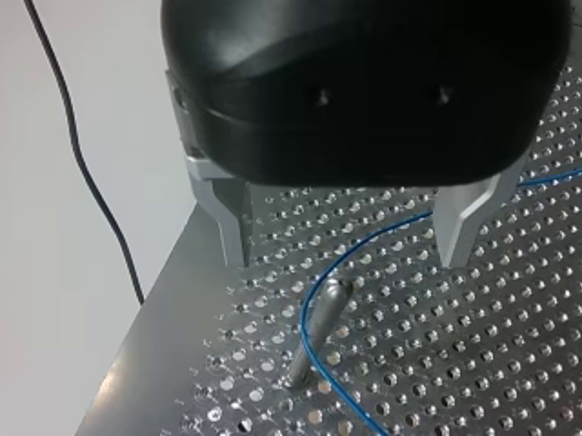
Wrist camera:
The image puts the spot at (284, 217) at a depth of 41.7 cm.
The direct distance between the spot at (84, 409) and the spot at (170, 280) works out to 9.6 cm.
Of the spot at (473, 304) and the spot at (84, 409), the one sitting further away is the spot at (473, 304).
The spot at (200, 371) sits 35.6 cm from the camera.
